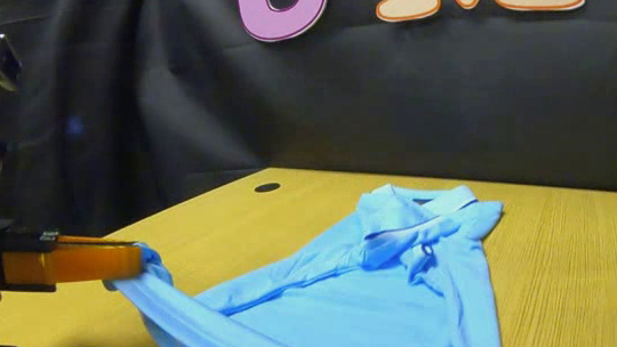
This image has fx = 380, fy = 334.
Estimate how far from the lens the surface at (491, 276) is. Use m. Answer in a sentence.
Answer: From the viewpoint of this photo, the surface at (491, 276) is 0.319 meters away.
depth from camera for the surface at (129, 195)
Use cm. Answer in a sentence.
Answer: The surface at (129, 195) appears at a camera distance of 96.9 centimeters.
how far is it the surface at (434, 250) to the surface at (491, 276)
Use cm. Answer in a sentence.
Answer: Measured in 3D, the distance from the surface at (434, 250) to the surface at (491, 276) is 7.7 centimeters.
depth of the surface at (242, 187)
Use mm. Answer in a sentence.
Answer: In camera coordinates, the surface at (242, 187) has a depth of 810 millimeters.
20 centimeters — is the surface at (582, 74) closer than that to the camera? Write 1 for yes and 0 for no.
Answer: 0
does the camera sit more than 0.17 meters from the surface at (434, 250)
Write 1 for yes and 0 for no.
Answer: 1
